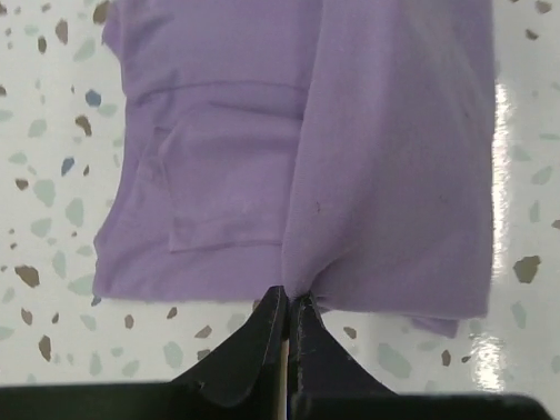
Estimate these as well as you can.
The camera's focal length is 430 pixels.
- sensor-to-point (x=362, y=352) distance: 29 cm
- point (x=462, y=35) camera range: 28 cm
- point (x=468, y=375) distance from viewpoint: 27 cm
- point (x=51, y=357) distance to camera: 34 cm
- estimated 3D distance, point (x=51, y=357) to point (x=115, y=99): 21 cm
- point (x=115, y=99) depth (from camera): 35 cm
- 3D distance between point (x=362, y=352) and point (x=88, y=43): 32 cm
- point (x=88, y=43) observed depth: 36 cm
